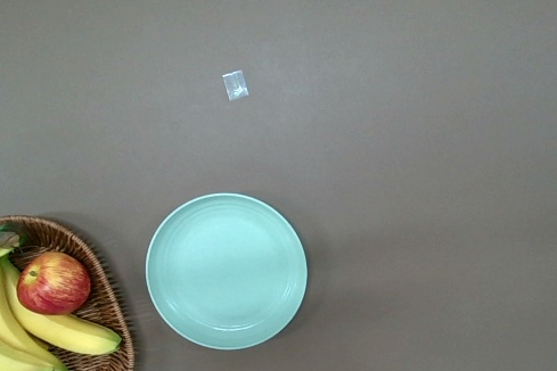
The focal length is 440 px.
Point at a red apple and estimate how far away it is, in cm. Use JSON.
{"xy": [54, 283], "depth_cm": 49.0}
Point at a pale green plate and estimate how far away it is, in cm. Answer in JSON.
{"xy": [226, 258], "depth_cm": 56.0}
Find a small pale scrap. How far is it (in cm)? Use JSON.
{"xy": [234, 81], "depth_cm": 52.0}
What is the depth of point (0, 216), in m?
0.515
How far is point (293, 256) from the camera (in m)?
0.548
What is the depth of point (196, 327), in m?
0.569
